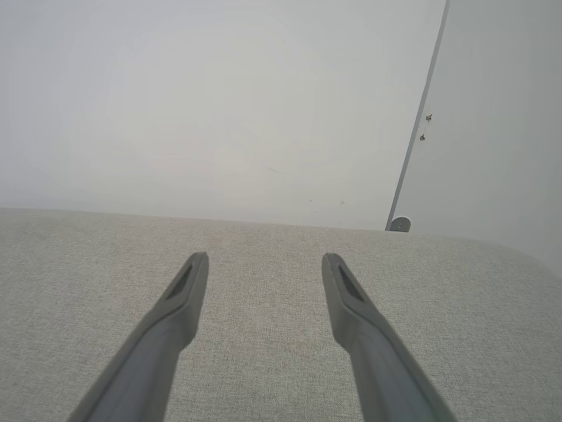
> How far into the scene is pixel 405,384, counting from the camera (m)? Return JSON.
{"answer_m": 0.061}
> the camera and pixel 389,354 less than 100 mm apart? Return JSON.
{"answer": true}
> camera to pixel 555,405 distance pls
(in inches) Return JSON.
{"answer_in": 8.1}
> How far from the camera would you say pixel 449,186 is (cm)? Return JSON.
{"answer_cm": 64.1}
